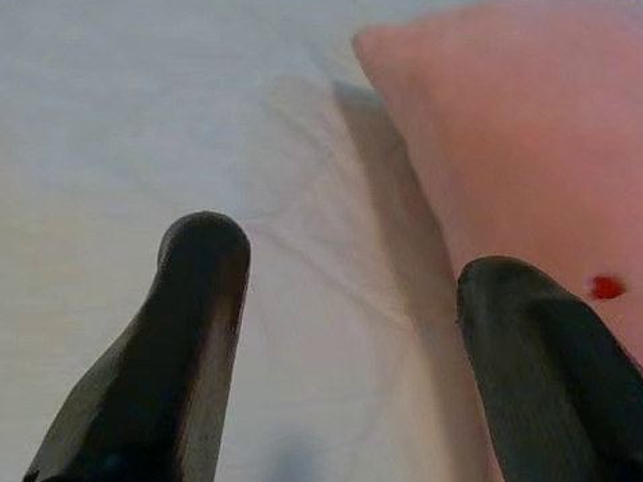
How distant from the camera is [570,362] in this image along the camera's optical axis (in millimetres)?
70

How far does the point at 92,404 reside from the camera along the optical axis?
0.063 m

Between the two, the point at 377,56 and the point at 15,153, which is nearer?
the point at 15,153

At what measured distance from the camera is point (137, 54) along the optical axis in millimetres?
338

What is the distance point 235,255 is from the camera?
95 mm

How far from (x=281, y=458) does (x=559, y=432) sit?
0.529ft

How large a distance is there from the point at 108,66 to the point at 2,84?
0.197ft

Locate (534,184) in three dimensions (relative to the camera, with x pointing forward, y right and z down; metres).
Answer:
(0.212, 0.082, -0.022)

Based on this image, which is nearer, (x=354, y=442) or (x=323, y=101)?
(x=354, y=442)

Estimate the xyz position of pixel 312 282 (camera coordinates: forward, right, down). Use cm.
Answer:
(26.9, -0.5, 2.1)

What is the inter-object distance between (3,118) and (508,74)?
0.249 metres

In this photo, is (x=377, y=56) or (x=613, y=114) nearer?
(x=613, y=114)

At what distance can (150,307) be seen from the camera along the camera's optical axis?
7.6cm

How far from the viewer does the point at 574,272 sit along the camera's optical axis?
0.627 ft

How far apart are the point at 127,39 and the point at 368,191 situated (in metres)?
0.183

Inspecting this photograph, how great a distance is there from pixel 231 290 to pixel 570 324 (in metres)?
0.051

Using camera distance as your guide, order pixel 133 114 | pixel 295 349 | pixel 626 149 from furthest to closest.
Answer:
1. pixel 133 114
2. pixel 295 349
3. pixel 626 149

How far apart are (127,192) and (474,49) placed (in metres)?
0.185

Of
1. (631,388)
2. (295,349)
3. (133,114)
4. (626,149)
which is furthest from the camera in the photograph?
(133,114)

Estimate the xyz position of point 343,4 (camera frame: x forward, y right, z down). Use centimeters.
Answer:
(46.4, 1.9, -20.2)

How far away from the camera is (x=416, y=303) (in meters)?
0.281

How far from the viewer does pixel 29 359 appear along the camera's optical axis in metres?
0.203

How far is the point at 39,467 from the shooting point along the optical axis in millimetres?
63
